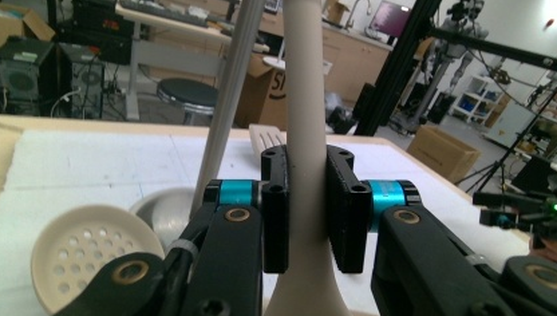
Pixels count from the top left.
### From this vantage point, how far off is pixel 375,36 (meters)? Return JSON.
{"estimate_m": 3.53}

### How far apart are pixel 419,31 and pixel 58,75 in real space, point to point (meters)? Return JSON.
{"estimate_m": 1.80}

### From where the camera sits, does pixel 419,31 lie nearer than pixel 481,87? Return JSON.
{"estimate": true}

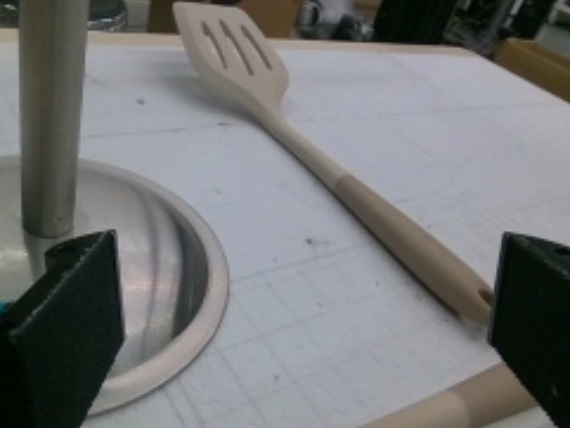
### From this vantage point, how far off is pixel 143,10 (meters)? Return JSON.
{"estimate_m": 2.23}

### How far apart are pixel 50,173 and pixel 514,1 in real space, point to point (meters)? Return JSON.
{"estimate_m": 4.03}

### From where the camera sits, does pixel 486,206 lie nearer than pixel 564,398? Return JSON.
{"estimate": false}

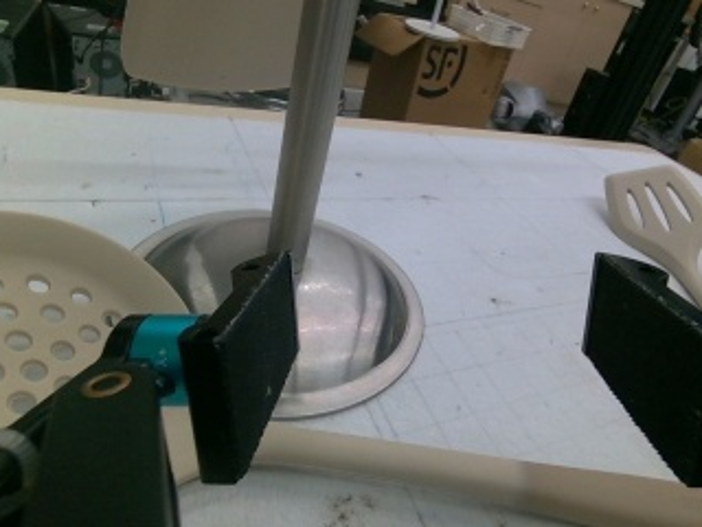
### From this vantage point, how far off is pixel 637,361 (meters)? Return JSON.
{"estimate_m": 0.08}

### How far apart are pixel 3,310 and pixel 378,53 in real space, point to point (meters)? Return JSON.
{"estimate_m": 1.81}

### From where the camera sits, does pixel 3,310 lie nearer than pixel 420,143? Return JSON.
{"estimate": true}

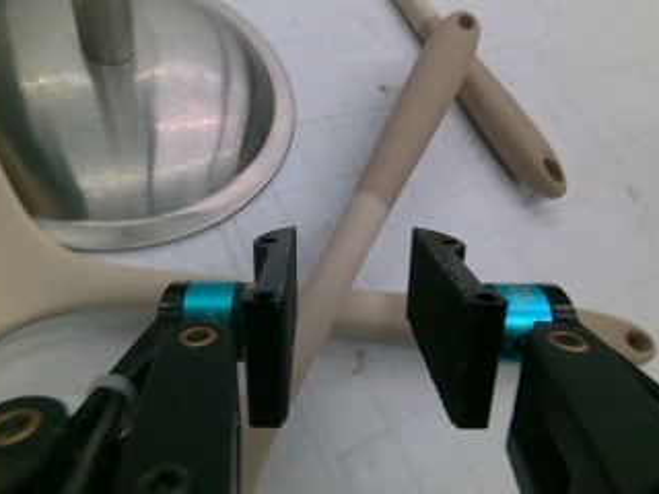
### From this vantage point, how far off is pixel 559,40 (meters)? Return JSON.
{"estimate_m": 0.30}

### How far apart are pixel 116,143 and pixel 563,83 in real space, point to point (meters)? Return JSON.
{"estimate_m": 0.26}

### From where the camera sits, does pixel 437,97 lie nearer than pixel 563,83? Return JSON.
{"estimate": true}

